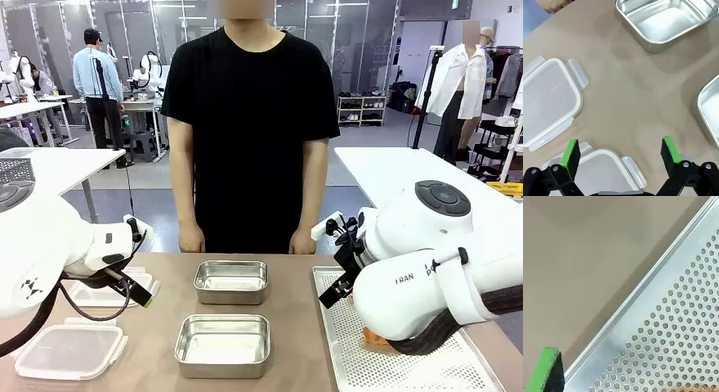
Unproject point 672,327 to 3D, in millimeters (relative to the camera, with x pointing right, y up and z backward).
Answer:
(44, -29, -270)

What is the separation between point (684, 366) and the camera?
10.61 inches

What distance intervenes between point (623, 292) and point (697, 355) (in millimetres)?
85

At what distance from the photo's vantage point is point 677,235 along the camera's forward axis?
0.273 meters

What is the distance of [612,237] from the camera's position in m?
0.267

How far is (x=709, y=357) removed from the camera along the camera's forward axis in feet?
0.893

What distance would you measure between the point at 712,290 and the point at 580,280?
115mm

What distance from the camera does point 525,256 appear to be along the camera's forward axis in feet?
0.851

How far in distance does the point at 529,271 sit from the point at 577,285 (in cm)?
4.2

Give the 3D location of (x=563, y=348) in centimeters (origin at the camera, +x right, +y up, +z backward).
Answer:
(-4.8, -4.6, -26.0)

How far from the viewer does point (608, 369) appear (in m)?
0.263

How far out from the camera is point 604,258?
26.6 centimetres

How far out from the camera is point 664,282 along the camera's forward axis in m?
0.269

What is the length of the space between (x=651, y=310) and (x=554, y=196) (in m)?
0.129

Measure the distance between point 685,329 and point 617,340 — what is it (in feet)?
0.193

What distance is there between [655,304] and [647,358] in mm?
46

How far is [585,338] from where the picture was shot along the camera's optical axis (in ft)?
0.860

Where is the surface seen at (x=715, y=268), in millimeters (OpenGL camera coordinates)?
(85, 22, -275)
